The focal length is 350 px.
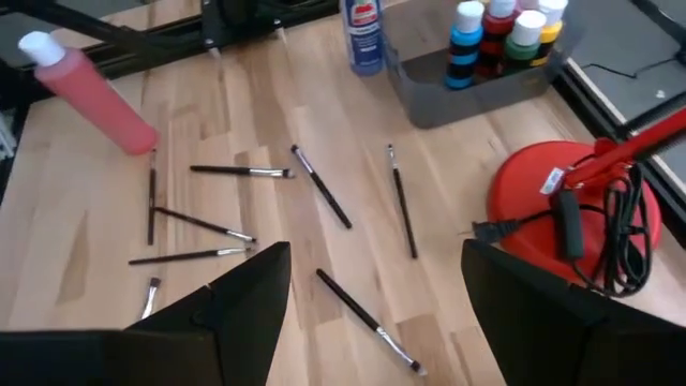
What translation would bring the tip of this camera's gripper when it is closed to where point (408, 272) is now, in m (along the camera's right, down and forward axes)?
(0.047, 0.060, 0.233)

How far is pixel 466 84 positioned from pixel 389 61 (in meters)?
0.10

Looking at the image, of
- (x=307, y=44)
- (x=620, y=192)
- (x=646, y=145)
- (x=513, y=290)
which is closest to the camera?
(x=513, y=290)

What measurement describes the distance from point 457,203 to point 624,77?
5.255 feet

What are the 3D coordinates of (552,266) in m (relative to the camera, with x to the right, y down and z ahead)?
(0.180, 0.065, 0.306)

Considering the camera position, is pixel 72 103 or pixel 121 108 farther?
pixel 121 108

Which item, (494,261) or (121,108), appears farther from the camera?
(121,108)

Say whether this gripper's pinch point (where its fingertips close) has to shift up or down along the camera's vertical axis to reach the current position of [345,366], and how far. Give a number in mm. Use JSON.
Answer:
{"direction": "down", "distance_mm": 136}

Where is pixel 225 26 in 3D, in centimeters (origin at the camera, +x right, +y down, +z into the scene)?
(-19.5, -26.1, 53.8)

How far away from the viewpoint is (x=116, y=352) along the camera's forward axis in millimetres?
36

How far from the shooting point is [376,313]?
1.075ft

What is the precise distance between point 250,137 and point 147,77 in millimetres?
237

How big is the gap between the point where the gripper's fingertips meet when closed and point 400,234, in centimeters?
25.8

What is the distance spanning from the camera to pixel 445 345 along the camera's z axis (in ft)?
1.01

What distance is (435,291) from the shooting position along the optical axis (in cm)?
33.0

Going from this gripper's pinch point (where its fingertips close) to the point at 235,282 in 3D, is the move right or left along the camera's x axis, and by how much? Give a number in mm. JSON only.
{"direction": "left", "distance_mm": 35}

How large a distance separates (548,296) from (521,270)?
0.044ft

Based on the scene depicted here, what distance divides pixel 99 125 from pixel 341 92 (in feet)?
0.99

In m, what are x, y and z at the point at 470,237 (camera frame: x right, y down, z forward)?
(0.121, 0.045, 0.351)

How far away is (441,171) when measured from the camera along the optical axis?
39.3 centimetres

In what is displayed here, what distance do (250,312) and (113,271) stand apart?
0.40 metres

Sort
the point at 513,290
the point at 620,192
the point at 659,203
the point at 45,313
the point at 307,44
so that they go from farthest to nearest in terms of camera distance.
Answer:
the point at 307,44, the point at 45,313, the point at 659,203, the point at 620,192, the point at 513,290

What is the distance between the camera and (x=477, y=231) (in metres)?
0.32

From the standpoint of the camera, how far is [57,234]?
42.1 cm

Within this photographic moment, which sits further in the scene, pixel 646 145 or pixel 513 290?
pixel 646 145

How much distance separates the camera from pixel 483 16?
0.38 metres

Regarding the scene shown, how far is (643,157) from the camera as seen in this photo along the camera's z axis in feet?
0.85
